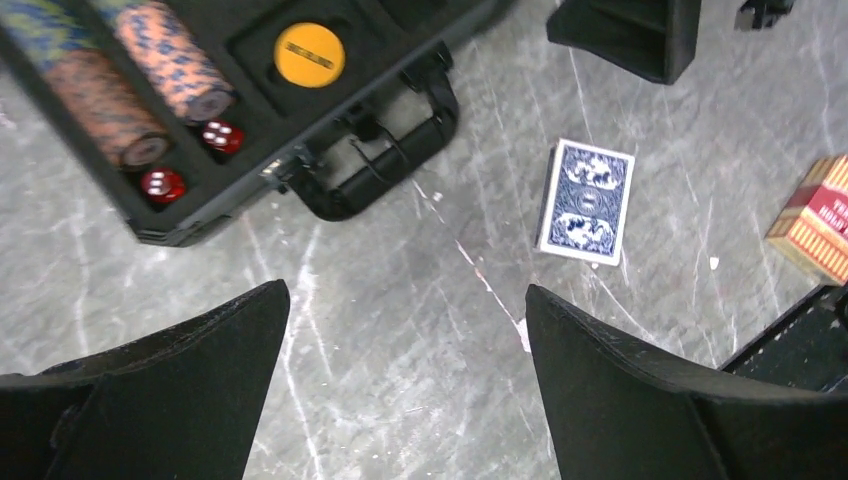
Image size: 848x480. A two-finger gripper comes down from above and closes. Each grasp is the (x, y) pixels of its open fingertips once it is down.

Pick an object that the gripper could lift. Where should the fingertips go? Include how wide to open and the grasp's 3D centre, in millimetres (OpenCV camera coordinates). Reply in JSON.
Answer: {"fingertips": [[529, 193], [629, 215]], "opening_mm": 87, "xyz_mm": [129, -31, 354]}

